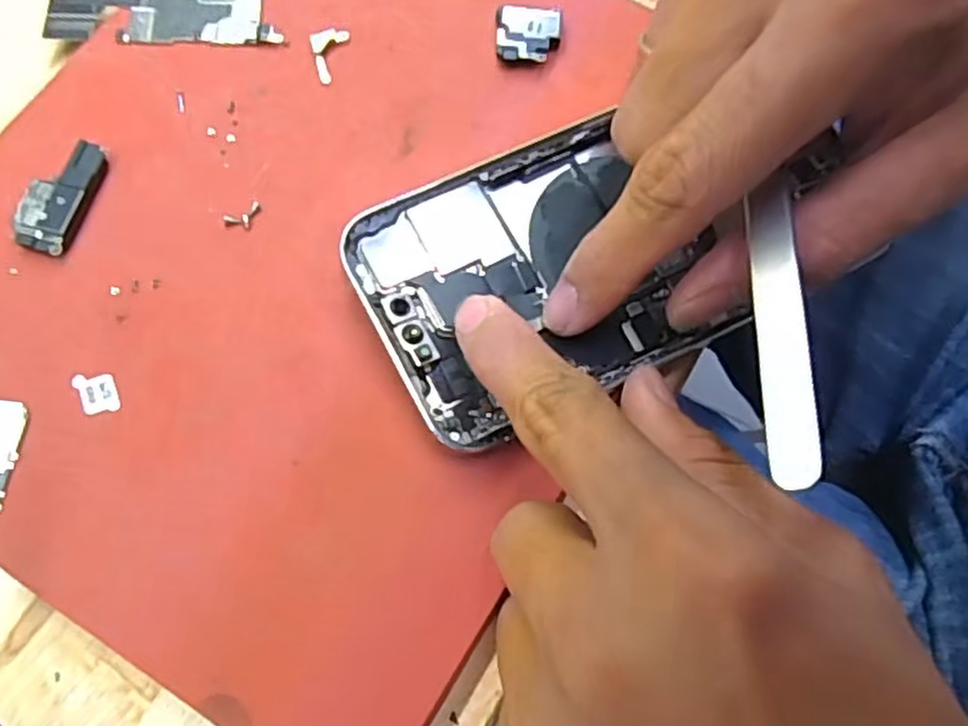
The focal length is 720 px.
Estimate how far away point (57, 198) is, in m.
0.20
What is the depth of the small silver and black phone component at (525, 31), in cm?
22.6
